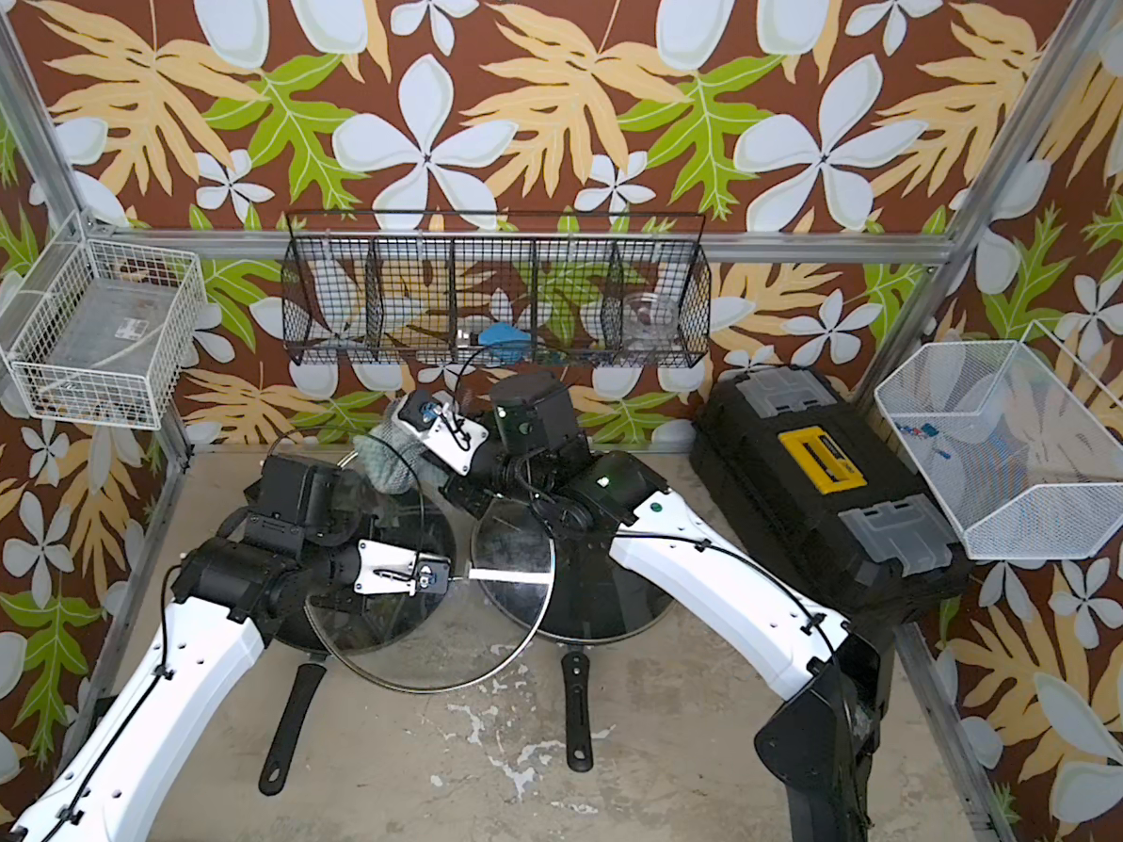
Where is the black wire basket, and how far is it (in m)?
(431, 286), 1.012 m
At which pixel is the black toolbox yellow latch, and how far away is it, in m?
(814, 480), 0.950 m
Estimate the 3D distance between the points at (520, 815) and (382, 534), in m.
0.41
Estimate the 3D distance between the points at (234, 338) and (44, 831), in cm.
84.3
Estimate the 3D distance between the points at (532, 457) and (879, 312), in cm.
77.4
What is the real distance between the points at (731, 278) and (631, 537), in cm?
63.9
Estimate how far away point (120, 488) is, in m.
1.08
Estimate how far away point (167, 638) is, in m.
0.48
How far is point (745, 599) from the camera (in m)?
0.52
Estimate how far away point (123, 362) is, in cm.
84.3
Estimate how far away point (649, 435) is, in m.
1.26
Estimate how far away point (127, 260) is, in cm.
93.7
